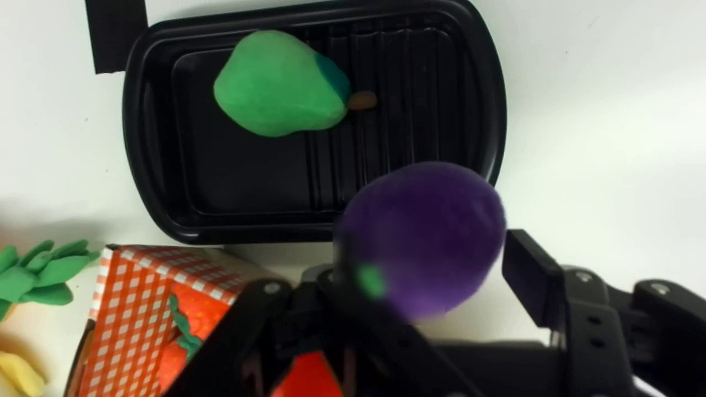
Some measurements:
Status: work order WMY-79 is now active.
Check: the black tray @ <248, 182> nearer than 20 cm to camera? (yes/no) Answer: No
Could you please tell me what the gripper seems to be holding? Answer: A purple plush object
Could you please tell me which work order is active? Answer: WMY-79
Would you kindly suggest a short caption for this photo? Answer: Robot gripper with plush toy produce and a black tray
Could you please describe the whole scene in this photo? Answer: A black gripper is at the bottom of the view, with a blurry purple plush object between its fingers, above a white surface. Behind it is a black tray with a green, pear-shaped plush toy in it. At the lower left are a red-and-white checked container with red items inside, some green leaves and something yellow.
